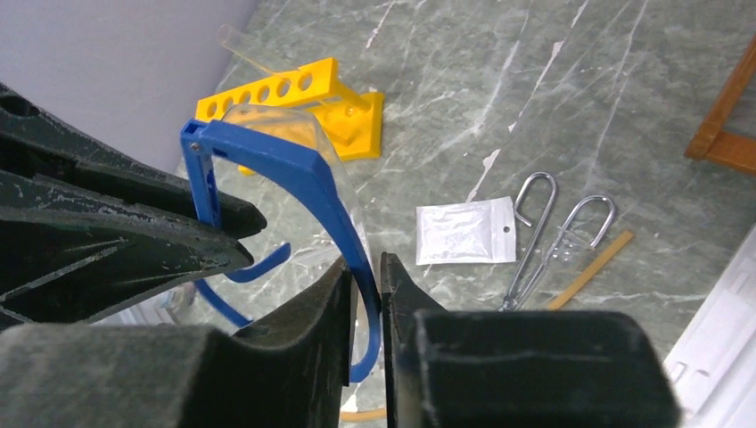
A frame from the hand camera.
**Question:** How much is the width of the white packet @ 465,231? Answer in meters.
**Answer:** ~0.057 m

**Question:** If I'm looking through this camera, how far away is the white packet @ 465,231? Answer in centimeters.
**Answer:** ~36.7 cm

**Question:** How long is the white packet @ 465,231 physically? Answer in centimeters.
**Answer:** ~9.4 cm

